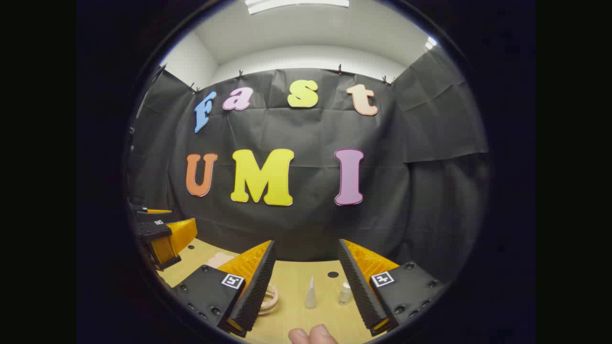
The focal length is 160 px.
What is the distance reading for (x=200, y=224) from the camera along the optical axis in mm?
895

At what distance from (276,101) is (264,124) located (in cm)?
19.1

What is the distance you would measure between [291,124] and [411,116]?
0.798 m

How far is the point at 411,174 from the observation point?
0.852 meters

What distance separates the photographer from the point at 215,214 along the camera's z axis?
881 millimetres

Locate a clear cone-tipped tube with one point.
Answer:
(311,292)

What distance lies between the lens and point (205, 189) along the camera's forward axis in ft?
2.880

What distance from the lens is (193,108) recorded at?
2.835ft

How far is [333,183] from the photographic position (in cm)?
82.9

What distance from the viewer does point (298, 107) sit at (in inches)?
32.43

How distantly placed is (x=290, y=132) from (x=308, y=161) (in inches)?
8.65

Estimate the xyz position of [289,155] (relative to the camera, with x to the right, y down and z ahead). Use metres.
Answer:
(-0.082, -0.190, 0.835)

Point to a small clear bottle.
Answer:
[344, 292]

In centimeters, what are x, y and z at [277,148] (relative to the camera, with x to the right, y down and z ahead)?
(-14.9, -23.8, 83.6)

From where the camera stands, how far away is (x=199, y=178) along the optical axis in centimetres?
87.6

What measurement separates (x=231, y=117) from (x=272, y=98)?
0.297 m

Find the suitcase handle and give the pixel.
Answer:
[271,293]
